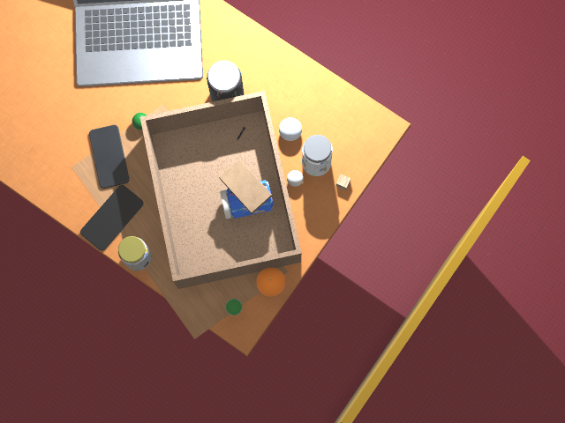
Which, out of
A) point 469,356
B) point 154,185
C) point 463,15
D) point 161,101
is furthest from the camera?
point 463,15

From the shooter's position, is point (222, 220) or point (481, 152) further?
point (481, 152)

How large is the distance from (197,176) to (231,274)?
265 mm

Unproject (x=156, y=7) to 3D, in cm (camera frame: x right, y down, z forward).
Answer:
(-31.5, -51.2, 282.5)

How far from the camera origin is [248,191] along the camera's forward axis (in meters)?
2.631

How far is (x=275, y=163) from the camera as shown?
2.659 m

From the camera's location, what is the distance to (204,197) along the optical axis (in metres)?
2.727

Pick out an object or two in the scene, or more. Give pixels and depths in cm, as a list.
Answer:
- box [245,186]: 263.2 cm

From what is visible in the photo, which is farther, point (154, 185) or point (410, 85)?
point (410, 85)

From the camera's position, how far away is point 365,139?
9.049 ft

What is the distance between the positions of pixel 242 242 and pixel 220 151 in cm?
23.5

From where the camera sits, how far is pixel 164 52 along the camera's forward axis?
2.800 metres

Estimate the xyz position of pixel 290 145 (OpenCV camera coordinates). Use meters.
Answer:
(0.021, -0.161, 2.757)

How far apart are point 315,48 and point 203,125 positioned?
103.6 centimetres

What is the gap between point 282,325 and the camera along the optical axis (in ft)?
11.500

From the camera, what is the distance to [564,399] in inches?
135.71

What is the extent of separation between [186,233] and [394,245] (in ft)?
3.380

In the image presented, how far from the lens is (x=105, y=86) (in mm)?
2795
